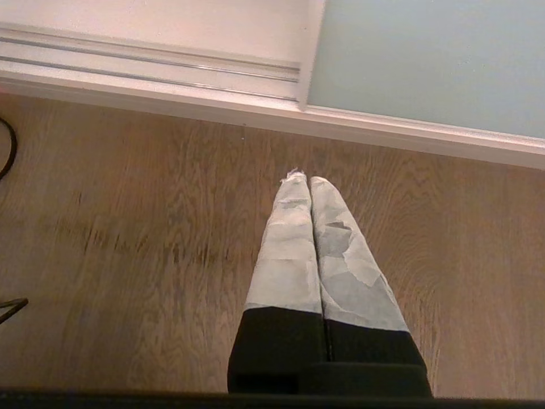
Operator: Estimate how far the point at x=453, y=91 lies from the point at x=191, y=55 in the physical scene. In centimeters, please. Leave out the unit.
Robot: 47.4
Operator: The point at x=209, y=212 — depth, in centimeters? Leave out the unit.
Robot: 68.9
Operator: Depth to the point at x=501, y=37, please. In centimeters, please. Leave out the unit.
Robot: 46.7
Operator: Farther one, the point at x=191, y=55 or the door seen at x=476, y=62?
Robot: point at x=191, y=55
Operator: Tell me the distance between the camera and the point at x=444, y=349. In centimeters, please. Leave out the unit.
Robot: 62.9
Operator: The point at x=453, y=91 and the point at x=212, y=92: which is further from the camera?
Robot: point at x=212, y=92
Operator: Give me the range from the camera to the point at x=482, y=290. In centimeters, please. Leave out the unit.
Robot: 66.0
